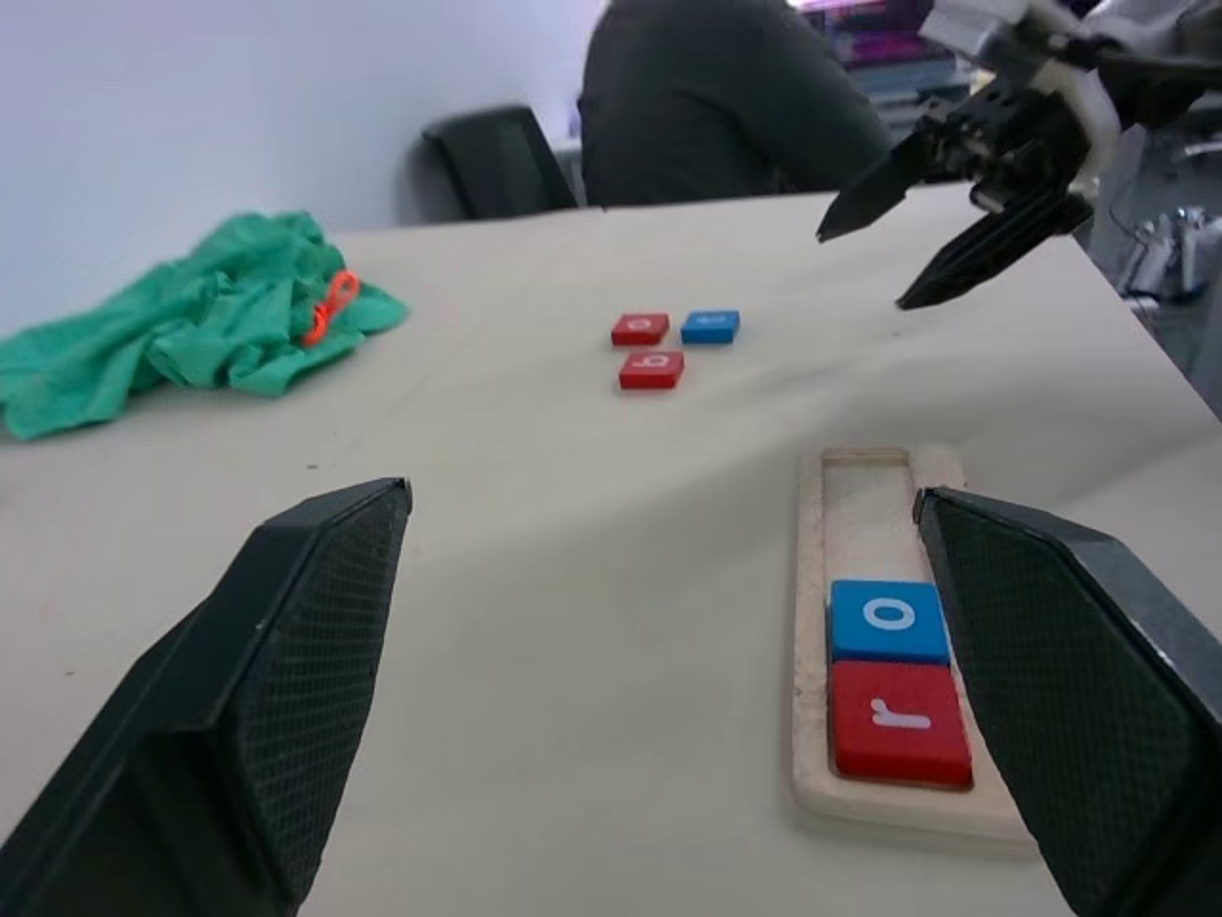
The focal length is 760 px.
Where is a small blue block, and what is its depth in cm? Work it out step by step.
Location: (707, 325)
Edge pixels: (682, 327), (737, 327)
Apparent size = 737 − 682 = 55 px
Actual size ≈ 3.0 cm
Distance = focal length × actual size / apparent size = 760 × 3.0 / 55 = 41.5 cm
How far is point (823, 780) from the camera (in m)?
0.18
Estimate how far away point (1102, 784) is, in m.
0.07
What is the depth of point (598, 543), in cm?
27.5
